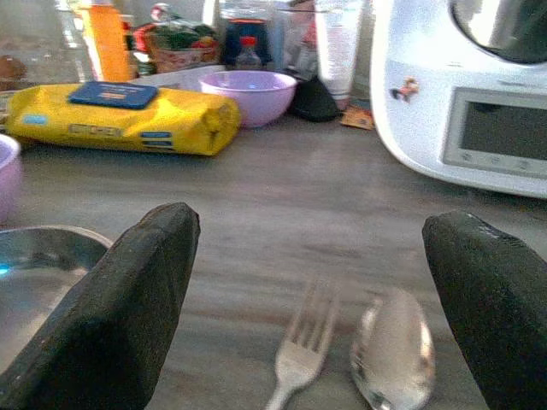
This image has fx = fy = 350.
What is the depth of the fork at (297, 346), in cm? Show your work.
Physical size ≈ 2.5 cm
Edge pixels: (282, 341), (325, 357)
Apparent size = √((325 - 282)² + (357 - 341)²) = 46 px
Depth = focal length × physical size / apparent size = 350 × 2.5 / 46 = 19.0 cm
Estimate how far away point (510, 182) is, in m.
0.318
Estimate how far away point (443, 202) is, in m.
0.333
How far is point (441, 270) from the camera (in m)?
0.090
